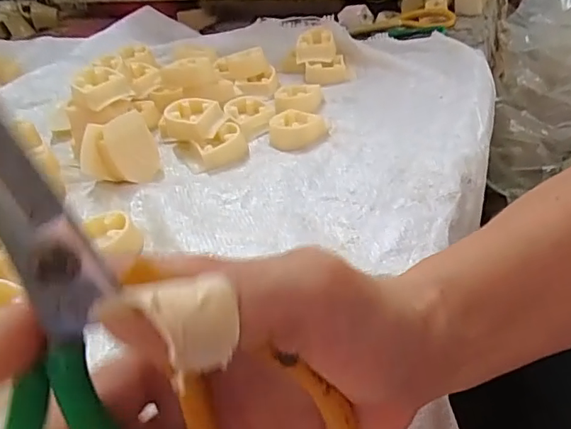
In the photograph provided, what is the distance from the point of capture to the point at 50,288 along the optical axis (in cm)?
13.6

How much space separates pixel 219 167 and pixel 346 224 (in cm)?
15.6

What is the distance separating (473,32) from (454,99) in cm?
22.7

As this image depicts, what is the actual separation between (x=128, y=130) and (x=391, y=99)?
0.921ft

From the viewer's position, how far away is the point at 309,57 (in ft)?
2.10

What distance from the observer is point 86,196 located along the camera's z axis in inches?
19.37

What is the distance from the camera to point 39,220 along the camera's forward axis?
13.3 cm

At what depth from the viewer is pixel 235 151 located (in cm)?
51.4

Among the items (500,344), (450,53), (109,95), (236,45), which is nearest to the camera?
(500,344)

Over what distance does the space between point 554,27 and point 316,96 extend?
798 mm

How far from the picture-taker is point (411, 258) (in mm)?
375

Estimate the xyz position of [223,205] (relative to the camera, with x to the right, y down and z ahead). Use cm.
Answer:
(-5.2, -0.8, 45.1)

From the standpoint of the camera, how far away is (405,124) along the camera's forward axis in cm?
52.5

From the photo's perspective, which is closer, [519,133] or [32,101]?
[32,101]

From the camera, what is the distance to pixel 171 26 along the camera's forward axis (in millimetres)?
823

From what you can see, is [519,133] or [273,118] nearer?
[273,118]

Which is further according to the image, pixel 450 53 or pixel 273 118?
pixel 450 53

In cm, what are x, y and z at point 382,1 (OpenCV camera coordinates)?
(14.7, -32.2, 77.6)

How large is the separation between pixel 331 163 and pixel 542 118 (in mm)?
824

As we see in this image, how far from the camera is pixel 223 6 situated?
88.9 cm

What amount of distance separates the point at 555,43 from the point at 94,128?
1.02m

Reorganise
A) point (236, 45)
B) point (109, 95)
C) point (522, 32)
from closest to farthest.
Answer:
1. point (109, 95)
2. point (236, 45)
3. point (522, 32)

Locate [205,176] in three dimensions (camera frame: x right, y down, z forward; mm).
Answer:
(-74, -35, 496)
